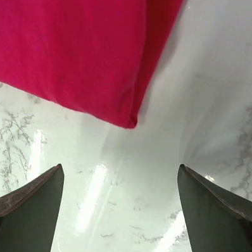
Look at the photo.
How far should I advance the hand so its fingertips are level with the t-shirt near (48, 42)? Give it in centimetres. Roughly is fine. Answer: Approx. 4 centimeters.
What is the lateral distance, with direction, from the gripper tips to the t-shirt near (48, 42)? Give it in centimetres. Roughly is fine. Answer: Left by 4 centimeters.
